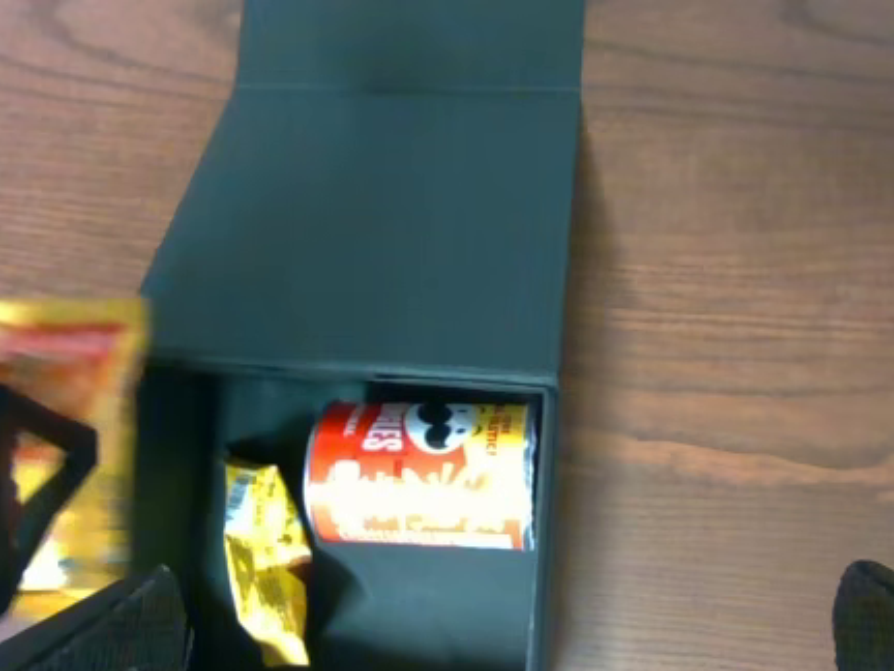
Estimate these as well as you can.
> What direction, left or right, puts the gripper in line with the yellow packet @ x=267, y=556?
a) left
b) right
a
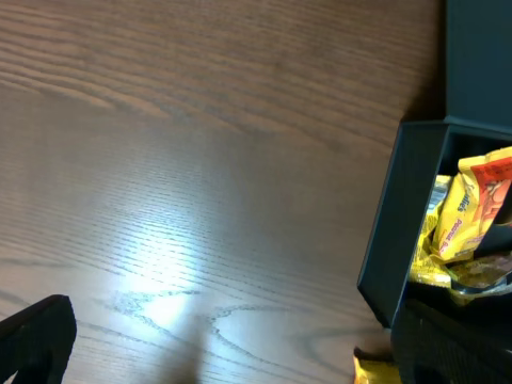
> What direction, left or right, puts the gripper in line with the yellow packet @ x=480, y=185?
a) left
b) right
b
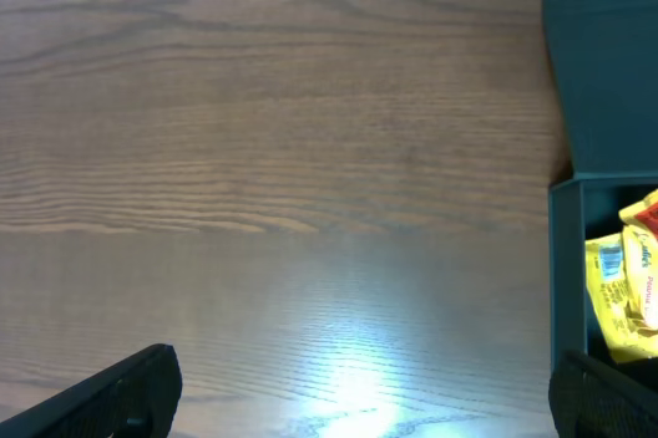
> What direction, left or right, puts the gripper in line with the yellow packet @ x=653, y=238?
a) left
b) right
b
